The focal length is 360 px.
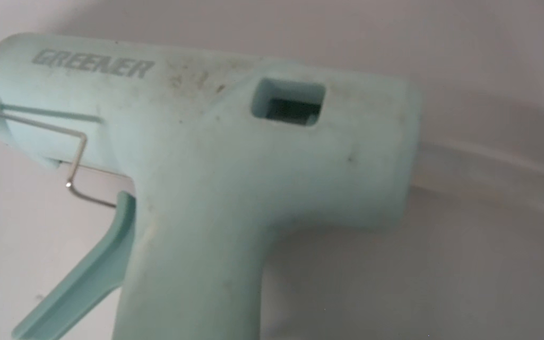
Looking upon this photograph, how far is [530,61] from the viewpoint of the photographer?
10.2cm

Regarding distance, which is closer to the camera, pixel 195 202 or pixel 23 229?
pixel 195 202

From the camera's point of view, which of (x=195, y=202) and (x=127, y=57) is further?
(x=127, y=57)

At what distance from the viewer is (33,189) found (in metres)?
0.146

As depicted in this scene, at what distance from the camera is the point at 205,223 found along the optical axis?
8.1cm

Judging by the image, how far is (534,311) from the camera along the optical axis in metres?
0.106

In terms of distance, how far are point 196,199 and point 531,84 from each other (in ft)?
0.311

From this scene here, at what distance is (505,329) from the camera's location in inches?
4.25

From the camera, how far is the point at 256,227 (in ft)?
0.274

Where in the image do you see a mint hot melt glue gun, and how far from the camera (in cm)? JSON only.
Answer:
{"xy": [200, 162], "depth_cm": 8.5}

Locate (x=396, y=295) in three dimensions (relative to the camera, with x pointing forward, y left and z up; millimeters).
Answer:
(115, -38, -37)

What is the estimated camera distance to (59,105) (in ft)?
0.342

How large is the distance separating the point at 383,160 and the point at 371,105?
0.040 ft

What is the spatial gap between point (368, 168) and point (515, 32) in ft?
0.205

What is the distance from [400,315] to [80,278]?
0.312 ft

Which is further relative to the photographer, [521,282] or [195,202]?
[521,282]

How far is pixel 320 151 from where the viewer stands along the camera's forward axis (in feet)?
0.264

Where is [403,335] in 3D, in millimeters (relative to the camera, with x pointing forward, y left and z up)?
(114, -40, -48)
